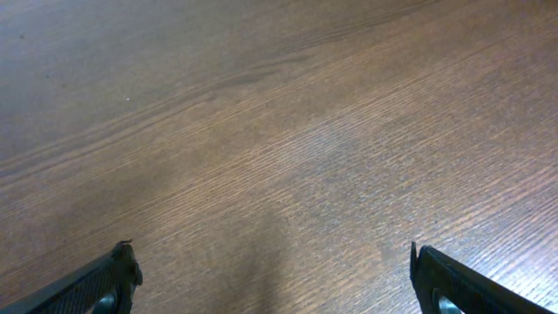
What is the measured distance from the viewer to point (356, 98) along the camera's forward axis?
0.795 ft

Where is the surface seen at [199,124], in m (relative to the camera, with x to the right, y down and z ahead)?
(-0.066, -0.027, 0.242)

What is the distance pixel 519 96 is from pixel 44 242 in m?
0.38

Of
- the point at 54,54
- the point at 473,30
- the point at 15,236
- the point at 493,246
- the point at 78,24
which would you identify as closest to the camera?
the point at 493,246

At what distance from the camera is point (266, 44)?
28.6 centimetres

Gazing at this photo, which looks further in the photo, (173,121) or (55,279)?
(173,121)

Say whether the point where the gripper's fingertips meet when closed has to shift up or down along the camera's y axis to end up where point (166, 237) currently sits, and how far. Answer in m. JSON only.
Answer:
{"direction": "down", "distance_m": 0.021}

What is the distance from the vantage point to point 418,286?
0.300 feet

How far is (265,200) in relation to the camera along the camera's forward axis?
0.662ft

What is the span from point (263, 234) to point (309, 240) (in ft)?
0.10

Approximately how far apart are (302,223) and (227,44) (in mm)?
202

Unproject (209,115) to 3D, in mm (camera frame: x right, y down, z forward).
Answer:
(-58, -35, 245)

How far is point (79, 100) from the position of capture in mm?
268

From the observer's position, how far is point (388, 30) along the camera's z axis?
11.17 inches

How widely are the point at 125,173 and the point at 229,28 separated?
0.610 feet

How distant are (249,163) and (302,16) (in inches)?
7.36

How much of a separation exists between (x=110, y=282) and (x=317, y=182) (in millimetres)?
148

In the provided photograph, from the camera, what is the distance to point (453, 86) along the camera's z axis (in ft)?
0.79

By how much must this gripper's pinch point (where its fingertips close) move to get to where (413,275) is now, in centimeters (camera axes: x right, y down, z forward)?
(4.7, 0.6, 0.1)

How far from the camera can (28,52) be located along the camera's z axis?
1.028 feet

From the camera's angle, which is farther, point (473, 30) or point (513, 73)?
point (473, 30)

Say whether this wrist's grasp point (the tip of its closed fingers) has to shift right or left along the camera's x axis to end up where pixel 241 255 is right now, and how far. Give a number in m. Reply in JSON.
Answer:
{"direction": "left", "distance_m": 0.022}

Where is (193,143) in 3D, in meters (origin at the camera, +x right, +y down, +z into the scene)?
(-0.068, -0.010, 0.232)

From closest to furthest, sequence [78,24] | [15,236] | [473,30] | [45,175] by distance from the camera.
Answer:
[15,236] < [45,175] < [473,30] < [78,24]

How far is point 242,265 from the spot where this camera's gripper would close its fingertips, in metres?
0.10

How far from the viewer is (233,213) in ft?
0.65

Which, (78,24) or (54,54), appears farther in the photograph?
(78,24)
